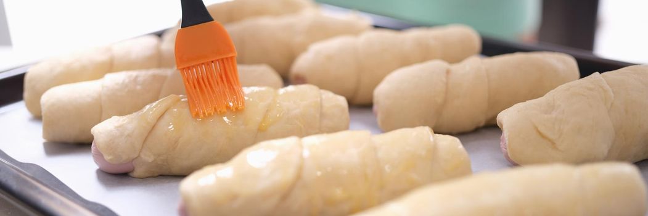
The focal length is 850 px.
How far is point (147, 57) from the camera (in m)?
0.47
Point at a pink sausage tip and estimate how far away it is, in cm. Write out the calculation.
Position in the image: (109, 165)
Endpoints: (92, 155), (129, 172)
Size in the image = sqrt((129 - 92)^2 + (172 - 155)^2) = 41 px
Actual size ≈ 1.9 cm
Distance = focal length * actual size / size in the image = 850 * 1.9 / 41 = 39.4 cm
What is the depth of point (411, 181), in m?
0.34
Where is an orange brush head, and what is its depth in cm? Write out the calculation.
Position in the image: (208, 68)
Endpoints: (196, 24), (221, 113)
Size in the image = sqrt((221 - 196)^2 + (113 - 24)^2) = 92 px
Actual size ≈ 4.2 cm
Distance = focal length * actual size / size in the image = 850 * 4.2 / 92 = 38.8 cm
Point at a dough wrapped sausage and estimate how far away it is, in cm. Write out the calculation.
Position in the image: (215, 134)
Endpoints: (97, 151), (345, 106)
Size in the image = sqrt((345 - 97)^2 + (151 - 106)^2) = 252 px
Actual size ≈ 11.6 cm
Distance = focal length * actual size / size in the image = 850 * 11.6 / 252 = 39.1 cm
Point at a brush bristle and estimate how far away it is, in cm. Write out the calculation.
Position in the image: (213, 87)
Endpoints: (185, 87), (241, 88)
Size in the image = sqrt((241 - 185)^2 + (88 - 87)^2) = 56 px
Actual size ≈ 2.6 cm
Distance = focal length * actual size / size in the image = 850 * 2.6 / 56 = 39.5 cm
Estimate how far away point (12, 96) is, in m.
0.48
